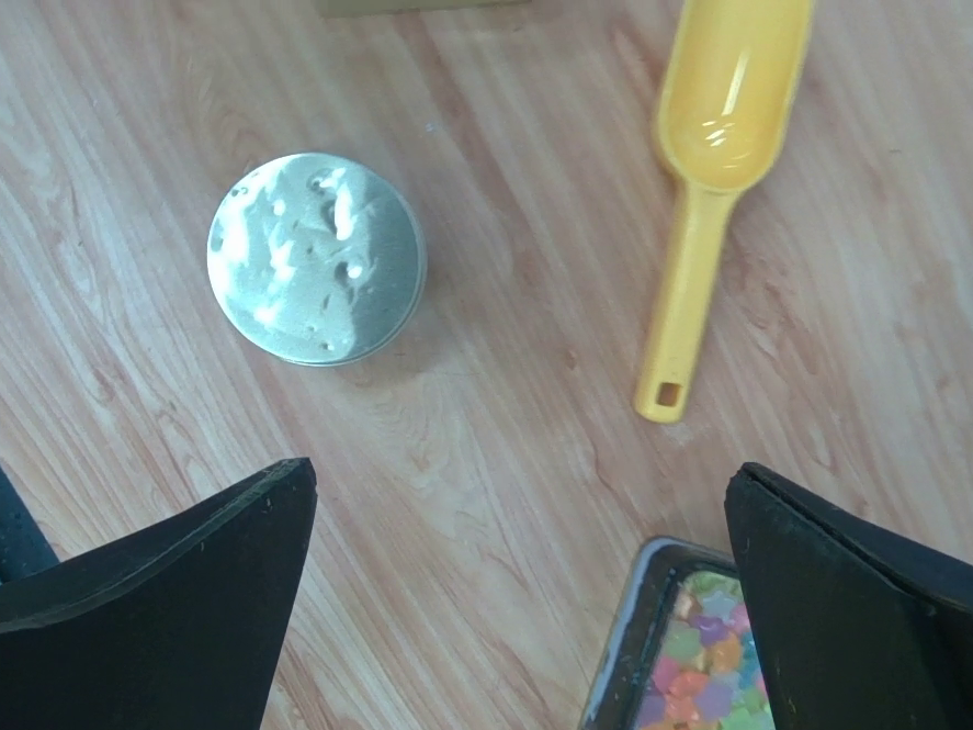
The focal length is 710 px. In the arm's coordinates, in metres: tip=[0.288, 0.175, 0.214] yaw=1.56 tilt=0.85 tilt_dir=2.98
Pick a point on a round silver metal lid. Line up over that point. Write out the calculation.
Round silver metal lid: pixel (315, 245)
Going straight down, the gripper lands at: (451, 408)
Gap right in the image ≈ -0.056 m
Gap up in the image ≈ 0.069 m
Image right, in the arm's axes = (cos(yaw), sin(yaw)) = (cos(1.56), sin(1.56)) = (0.011, 1.000)
Image up, in the arm's axes = (-sin(yaw), cos(yaw)) = (-1.000, 0.011)
Move = gap right * image right + gap up * image up = -0.056 * (0.011, 1.000) + 0.069 * (-1.000, 0.011) = (-0.070, -0.055) m
New position = tip + move = (0.288, 0.175) + (-0.070, -0.055) = (0.218, 0.120) m
Distance to move = sqrt((-0.070)^2 + (-0.055)^2) = 0.089 m
Already lined up (within 0.02 m)? 0.089 >= 0.02, so no
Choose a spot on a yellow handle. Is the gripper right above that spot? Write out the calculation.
Yellow handle: pixel (705, 206)
Going straight down, the gripper lands at: (451, 408)
Gap right in the image ≈ 0.114 m
Gap up in the image ≈ 0.093 m
Image right, in the arm's axes = (cos(yaw), sin(yaw)) = (cos(1.56), sin(1.56)) = (0.011, 1.000)
Image up, in the arm's axes = (-sin(yaw), cos(yaw)) = (-1.000, 0.011)
Move = gap right * image right + gap up * image up = 0.114 * (0.011, 1.000) + 0.093 * (-1.000, 0.011) = (-0.092, 0.115) m
New position = tip + move = (0.288, 0.175) + (-0.092, 0.115) = (0.196, 0.290) m
Distance to move = sqrt((-0.092)^2 + 0.115^2) = 0.147 m
Lined up (within 0.02 m)? 0.147 >= 0.02, so no
